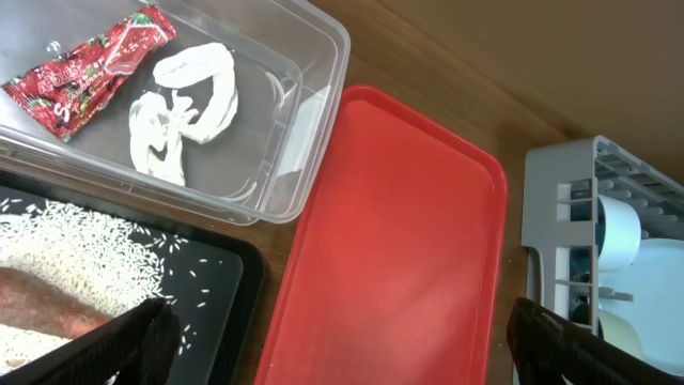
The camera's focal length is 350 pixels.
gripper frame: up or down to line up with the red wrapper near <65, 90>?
up
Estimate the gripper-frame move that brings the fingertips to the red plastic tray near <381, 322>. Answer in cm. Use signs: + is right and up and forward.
[4.4, -23.3, 22.0]
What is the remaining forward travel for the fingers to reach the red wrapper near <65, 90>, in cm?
21.1
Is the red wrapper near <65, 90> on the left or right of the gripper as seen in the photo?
left
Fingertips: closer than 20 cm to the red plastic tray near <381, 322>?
nope
